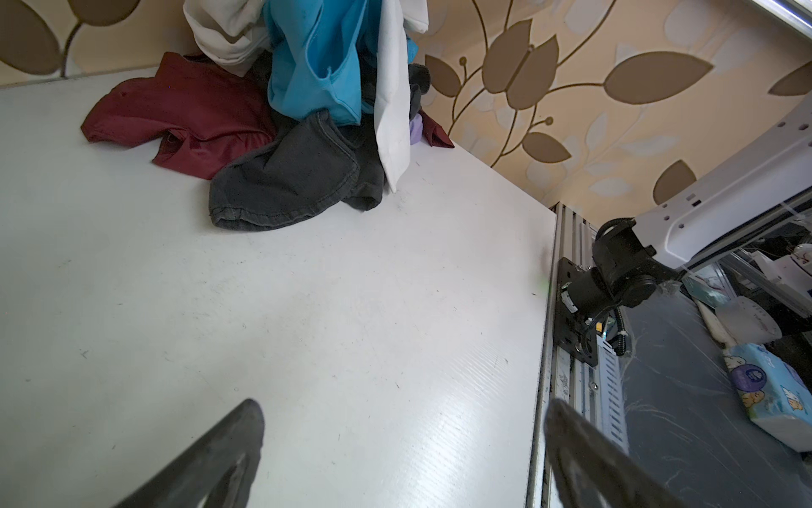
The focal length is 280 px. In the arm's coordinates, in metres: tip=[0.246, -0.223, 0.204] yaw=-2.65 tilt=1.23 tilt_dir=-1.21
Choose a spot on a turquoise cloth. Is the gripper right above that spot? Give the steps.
Turquoise cloth: pixel (316, 66)
Where the gripper would land: (320, 483)
Error right in the picture: about -0.090 m
Error up in the picture: about 0.338 m
Picture right, in the arm's axes = (cos(yaw), sin(yaw)) = (cos(-2.65), sin(-2.65)) = (-0.882, -0.472)
Picture up, in the arm's axes = (-sin(yaw), cos(yaw)) = (0.472, -0.882)
Move = error right * picture right + error up * picture up = -0.090 * (-0.882, -0.472) + 0.338 * (0.472, -0.882) = (0.239, -0.256) m
Target = tip + move = (0.246, -0.223) + (0.239, -0.256) = (0.485, -0.479) m
Length of the move = sqrt(0.239^2 + (-0.256)^2) = 0.350 m
Lined up (within 0.02 m)? 0.350 >= 0.02, so no
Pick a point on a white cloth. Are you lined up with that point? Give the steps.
White cloth: pixel (393, 110)
Where the gripper would land: (320, 483)
Error right in the picture: about 0.011 m
Error up in the picture: about 0.365 m
Picture right, in the arm's axes = (cos(yaw), sin(yaw)) = (cos(-2.65), sin(-2.65)) = (-0.882, -0.472)
Picture up, in the arm's axes = (-sin(yaw), cos(yaw)) = (0.472, -0.882)
Move = error right * picture right + error up * picture up = 0.011 * (-0.882, -0.472) + 0.365 * (0.472, -0.882) = (0.163, -0.327) m
Target = tip + move = (0.246, -0.223) + (0.163, -0.327) = (0.409, -0.550) m
Length of the move = sqrt(0.163^2 + (-0.327)^2) = 0.365 m
Lined up (within 0.02 m)? 0.365 >= 0.02, so no
